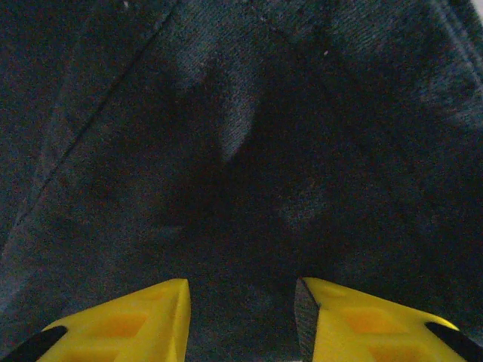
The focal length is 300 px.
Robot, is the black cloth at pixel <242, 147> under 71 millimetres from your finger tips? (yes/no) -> Yes
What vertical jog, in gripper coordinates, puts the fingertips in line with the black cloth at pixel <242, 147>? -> 46 millimetres up
